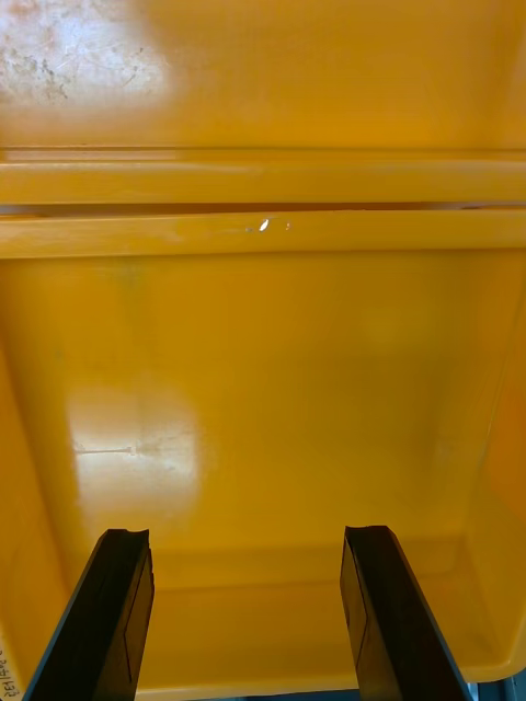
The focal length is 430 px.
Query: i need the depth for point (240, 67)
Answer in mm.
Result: 196
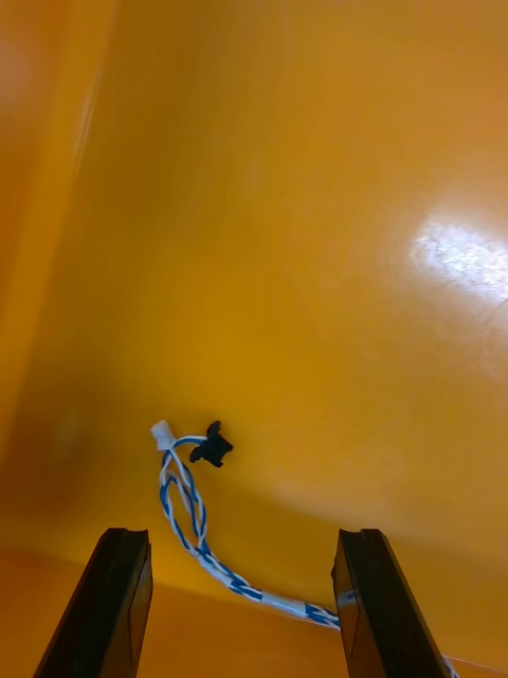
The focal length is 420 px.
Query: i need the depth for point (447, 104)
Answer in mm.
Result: 120
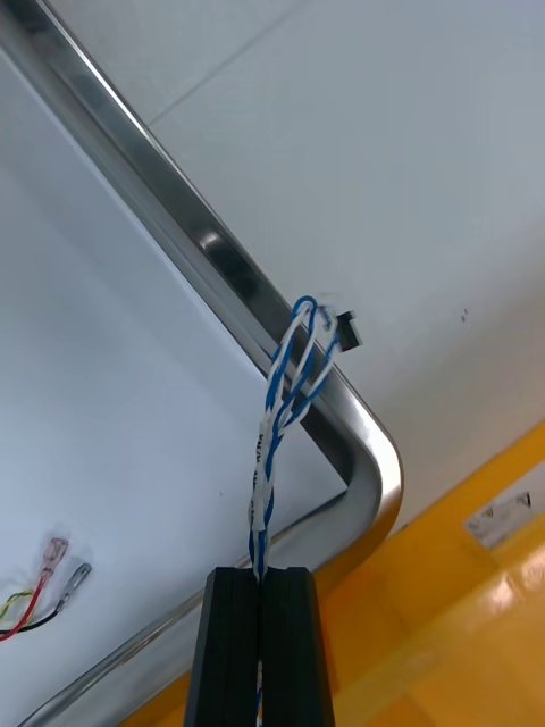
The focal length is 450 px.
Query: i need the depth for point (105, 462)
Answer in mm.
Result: 190
